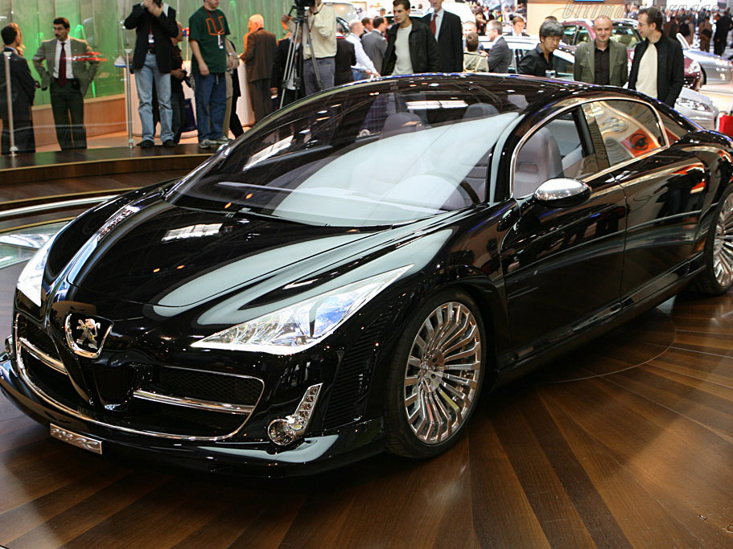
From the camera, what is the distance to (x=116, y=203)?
11.1ft

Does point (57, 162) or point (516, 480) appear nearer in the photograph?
point (516, 480)

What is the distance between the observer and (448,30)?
873 cm

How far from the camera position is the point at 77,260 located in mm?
2832

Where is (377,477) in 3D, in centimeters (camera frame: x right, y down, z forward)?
(4, 66, 271)

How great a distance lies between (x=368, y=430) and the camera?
2.49 meters

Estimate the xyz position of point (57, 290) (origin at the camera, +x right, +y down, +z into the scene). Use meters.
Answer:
(-1.00, 0.05, 2.67)

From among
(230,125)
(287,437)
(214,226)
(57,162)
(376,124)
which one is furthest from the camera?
(230,125)

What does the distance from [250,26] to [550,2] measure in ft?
48.1

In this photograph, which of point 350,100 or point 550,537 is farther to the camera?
point 350,100

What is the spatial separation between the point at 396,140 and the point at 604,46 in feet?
16.3

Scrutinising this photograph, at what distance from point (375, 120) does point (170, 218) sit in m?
0.98

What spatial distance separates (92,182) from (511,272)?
5976 millimetres

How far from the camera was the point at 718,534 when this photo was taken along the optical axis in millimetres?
2421

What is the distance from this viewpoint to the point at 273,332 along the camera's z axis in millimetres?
2365

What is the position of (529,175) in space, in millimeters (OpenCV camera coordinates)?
(640, -390, 3288)

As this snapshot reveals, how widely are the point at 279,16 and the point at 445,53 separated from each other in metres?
6.24

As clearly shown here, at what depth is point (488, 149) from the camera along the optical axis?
3190 millimetres

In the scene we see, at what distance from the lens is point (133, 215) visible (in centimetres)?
313

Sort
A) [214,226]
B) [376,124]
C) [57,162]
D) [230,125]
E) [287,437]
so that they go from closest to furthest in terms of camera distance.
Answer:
[287,437] → [214,226] → [376,124] → [57,162] → [230,125]

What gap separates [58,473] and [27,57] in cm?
723

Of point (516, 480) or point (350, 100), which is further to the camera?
point (350, 100)

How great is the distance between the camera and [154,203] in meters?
3.26
